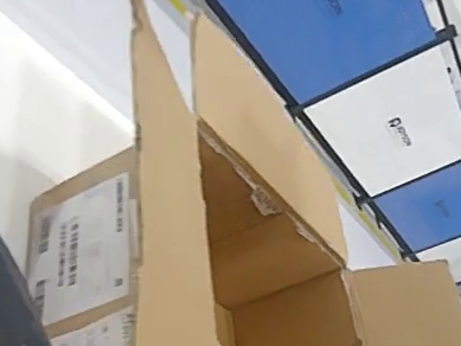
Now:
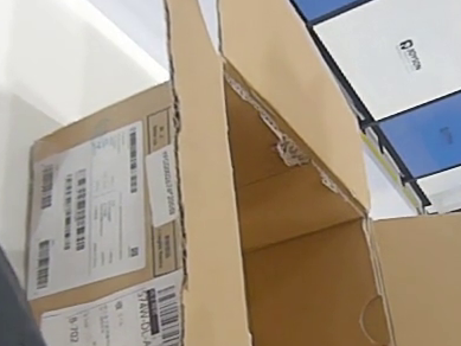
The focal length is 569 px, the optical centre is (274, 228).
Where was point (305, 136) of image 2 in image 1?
[279, 189]
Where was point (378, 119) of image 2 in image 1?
[373, 195]
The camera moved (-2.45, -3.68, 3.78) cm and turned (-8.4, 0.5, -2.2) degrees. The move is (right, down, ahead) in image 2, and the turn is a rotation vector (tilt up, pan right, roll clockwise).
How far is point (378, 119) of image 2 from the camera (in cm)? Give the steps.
Same point in image 1: (373, 195)
Lens distortion: small
With the camera's turn undone = (373, 195) rotated by (8.4, -0.5, 2.2) degrees = (373, 114)
Parallax in x = 373 - 378 = -5 px, too small to triangulate
Estimated depth: about 420.8 cm
